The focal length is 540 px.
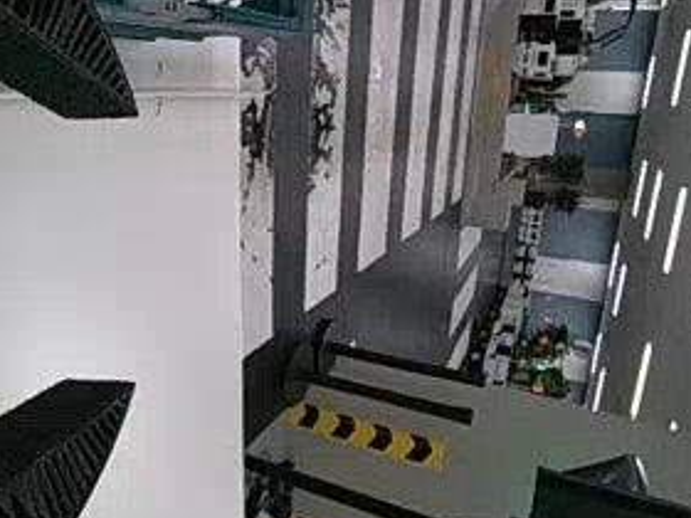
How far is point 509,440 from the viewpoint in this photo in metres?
2.614

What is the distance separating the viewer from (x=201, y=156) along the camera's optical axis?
57.1 cm

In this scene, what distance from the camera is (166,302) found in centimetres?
55.7

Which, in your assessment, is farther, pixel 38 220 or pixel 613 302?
pixel 613 302

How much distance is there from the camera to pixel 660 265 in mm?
8263

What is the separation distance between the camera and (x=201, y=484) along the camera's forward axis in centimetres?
67.2

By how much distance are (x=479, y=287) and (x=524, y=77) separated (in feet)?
11.811

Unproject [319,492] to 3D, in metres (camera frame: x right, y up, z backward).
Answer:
(-0.087, -0.771, -1.774)

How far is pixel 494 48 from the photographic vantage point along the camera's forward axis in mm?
6527

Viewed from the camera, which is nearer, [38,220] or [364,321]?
[38,220]

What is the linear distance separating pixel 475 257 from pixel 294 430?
5985 mm

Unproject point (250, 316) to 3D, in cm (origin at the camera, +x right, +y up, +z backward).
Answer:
(-39.9, -24.3, -223.3)

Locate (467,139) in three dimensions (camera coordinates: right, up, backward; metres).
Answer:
(1.380, 1.363, -6.118)

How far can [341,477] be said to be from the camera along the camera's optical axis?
2.661 m

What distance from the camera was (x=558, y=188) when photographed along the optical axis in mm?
13940

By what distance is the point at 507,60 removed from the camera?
7.143 m

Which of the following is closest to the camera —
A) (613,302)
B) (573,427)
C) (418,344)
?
(573,427)

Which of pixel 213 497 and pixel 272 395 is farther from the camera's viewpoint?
pixel 272 395

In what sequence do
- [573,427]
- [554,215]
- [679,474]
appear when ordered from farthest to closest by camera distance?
[554,215], [573,427], [679,474]

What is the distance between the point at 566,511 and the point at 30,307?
1639 millimetres

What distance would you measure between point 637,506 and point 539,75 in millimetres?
8058

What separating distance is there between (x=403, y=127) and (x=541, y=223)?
451.69 inches

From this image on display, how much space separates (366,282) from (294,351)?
41.42 inches
